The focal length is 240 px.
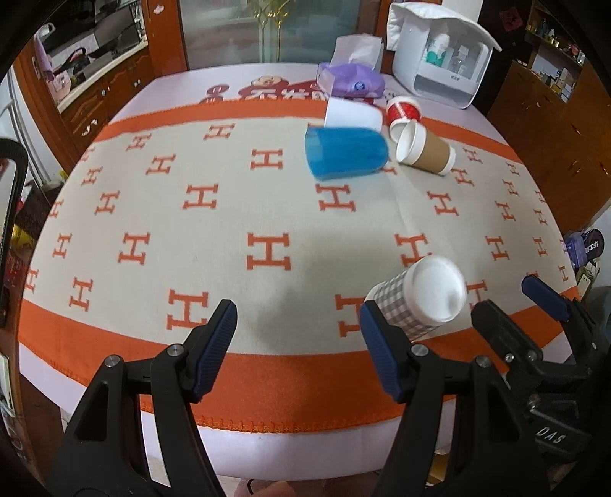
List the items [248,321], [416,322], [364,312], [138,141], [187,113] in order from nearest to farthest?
[364,312] → [416,322] → [248,321] → [138,141] → [187,113]

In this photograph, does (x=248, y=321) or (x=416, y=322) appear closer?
(x=416, y=322)

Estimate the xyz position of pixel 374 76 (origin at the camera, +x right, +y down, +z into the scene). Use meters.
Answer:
(0.175, -0.385, 0.431)

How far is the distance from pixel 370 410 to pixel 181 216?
12.28 inches

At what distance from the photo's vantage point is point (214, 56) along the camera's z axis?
1.833 ft

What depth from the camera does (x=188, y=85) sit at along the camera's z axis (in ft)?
1.620

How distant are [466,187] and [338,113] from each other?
0.264 metres

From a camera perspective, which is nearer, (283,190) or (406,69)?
(283,190)

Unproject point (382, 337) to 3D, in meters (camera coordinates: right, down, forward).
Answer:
(0.035, 0.040, 0.088)

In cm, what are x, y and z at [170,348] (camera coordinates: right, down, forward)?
(-5.2, 4.3, 7.6)

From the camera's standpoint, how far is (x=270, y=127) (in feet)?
1.238

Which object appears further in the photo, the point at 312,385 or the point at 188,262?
the point at 188,262

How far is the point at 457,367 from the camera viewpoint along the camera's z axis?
0.066 m

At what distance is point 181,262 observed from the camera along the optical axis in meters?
0.245

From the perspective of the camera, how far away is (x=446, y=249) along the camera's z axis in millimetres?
274

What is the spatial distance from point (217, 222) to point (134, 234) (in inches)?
4.79

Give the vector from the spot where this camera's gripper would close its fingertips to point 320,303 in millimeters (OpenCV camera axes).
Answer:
(21, 29, 103)

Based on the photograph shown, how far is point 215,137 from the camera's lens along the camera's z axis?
35.8cm

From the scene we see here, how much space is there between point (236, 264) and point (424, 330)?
7.71 inches

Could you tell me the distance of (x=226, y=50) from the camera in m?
0.550

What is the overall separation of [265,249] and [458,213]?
29.8 cm

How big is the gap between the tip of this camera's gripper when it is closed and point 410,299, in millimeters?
85

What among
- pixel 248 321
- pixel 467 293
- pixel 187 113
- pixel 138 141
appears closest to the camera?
pixel 248 321

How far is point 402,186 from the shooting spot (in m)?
0.325

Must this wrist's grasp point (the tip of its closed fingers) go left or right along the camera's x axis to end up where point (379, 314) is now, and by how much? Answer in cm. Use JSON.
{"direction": "right", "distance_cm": 3.9}

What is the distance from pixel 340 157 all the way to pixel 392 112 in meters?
0.194

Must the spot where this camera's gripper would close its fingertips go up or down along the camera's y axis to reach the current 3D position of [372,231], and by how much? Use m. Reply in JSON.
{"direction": "up", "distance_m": 0.047}
